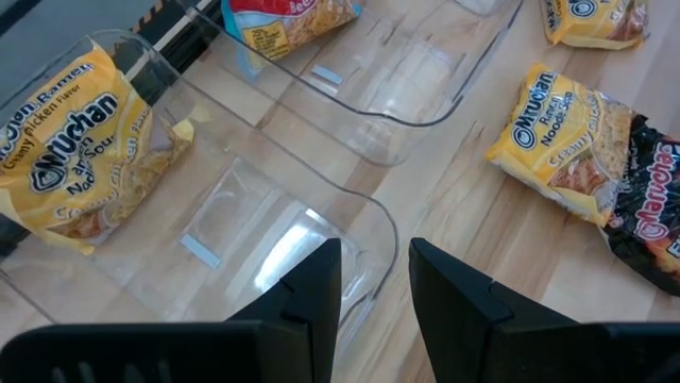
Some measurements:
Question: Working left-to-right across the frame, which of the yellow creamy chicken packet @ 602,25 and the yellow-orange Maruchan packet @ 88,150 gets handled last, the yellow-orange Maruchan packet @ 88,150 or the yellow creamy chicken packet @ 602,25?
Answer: the yellow creamy chicken packet

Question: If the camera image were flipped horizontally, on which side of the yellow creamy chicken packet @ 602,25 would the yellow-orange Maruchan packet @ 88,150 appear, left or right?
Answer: right

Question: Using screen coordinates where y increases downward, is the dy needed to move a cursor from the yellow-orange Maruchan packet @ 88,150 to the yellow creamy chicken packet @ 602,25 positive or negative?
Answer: negative

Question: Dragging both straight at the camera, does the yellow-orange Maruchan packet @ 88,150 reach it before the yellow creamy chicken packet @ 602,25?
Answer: yes

